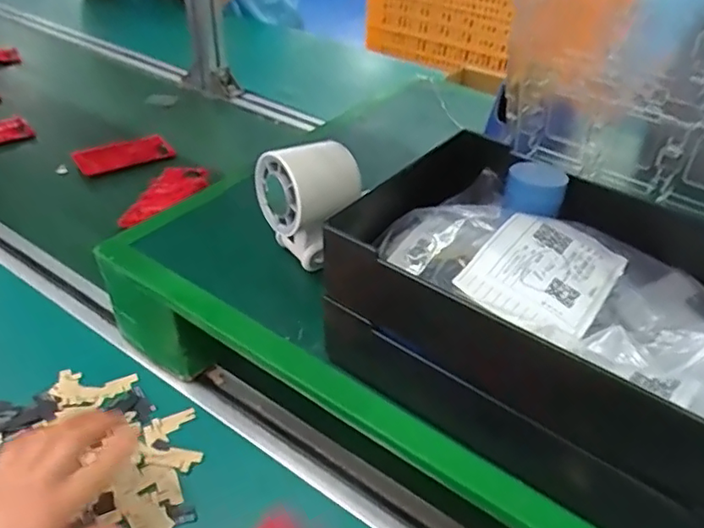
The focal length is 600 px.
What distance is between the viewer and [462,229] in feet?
1.163

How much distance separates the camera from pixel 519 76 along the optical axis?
375mm

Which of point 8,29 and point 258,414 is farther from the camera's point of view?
point 8,29

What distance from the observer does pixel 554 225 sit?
0.371 m

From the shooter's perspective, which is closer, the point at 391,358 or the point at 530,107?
the point at 530,107

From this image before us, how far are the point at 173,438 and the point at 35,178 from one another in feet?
1.589

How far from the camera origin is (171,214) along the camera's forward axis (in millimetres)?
514

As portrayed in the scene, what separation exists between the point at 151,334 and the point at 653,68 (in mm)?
416

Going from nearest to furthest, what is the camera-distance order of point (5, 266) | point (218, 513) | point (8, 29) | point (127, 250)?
point (218, 513), point (127, 250), point (5, 266), point (8, 29)

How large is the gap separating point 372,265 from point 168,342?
7.21 inches

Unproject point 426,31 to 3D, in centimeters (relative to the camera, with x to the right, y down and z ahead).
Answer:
(22.1, -68.4, 176.6)

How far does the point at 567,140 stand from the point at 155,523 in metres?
0.388

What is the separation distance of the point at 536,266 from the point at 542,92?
4.56 inches

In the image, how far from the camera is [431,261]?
0.353 m

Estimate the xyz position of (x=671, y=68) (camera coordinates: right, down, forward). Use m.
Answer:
(0.169, -0.104, 0.318)

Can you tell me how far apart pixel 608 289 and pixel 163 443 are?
346 millimetres

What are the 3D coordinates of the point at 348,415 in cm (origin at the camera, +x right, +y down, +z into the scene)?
(-0.2, 9.6, 37.7)

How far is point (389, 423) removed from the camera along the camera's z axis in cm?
37.2

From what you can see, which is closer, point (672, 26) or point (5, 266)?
point (672, 26)

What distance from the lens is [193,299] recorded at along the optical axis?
1.442 feet

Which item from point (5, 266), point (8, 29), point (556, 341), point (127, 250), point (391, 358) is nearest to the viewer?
point (556, 341)

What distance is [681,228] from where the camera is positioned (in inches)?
15.39

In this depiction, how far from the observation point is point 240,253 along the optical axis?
51.8cm
